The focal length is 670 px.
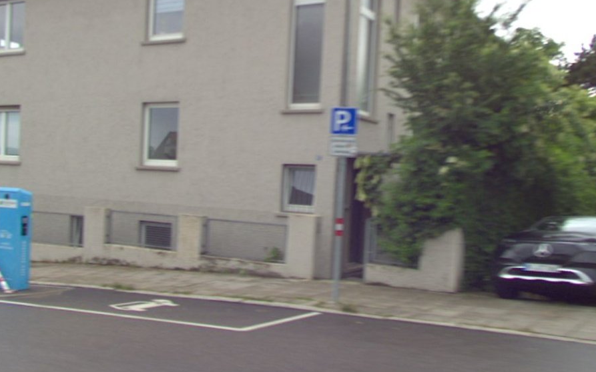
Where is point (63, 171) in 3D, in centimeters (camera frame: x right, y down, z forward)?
(-626, -36, 1751)

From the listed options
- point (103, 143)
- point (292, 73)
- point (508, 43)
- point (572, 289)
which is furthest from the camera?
point (103, 143)

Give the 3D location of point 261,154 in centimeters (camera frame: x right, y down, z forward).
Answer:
(-82, -68, 1457)

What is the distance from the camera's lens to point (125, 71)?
16482mm

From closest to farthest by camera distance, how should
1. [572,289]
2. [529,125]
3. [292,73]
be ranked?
[572,289] → [529,125] → [292,73]

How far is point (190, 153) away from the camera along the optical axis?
609 inches

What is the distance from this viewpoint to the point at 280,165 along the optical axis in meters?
14.3

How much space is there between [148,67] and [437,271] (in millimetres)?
8742

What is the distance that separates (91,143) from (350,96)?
7.07m

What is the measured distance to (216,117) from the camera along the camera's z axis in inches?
598

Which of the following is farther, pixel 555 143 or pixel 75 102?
pixel 75 102

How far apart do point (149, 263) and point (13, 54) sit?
795cm

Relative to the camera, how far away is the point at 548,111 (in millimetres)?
12227

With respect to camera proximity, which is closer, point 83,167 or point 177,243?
point 177,243

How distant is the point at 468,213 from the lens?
1150 cm

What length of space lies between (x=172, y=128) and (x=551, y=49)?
32.9 ft

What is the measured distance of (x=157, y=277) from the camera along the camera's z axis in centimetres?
1346

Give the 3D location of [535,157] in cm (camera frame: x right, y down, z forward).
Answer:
(411, -47, 1171)

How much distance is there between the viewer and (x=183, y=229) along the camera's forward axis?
47.3ft

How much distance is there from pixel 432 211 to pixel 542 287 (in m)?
2.18

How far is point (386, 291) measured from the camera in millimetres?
11444

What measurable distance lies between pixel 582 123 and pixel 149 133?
9790 mm

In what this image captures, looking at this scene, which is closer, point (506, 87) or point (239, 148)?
point (506, 87)
